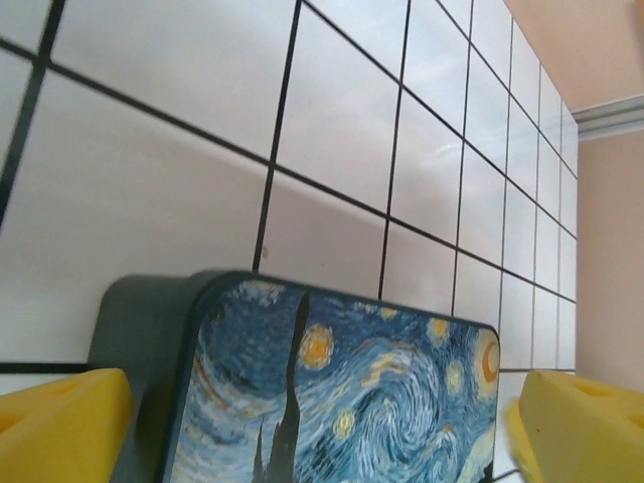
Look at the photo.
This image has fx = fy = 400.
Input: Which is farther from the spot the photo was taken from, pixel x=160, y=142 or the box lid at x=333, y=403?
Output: pixel x=160, y=142
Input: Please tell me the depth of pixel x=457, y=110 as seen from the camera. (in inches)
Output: 13.7 inches
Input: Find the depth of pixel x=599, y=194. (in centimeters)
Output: 65.5 centimeters
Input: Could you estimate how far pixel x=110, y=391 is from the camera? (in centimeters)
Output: 8.6 centimeters
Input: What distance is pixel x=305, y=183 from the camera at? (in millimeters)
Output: 216 millimeters
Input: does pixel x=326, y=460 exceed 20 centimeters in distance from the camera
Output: no
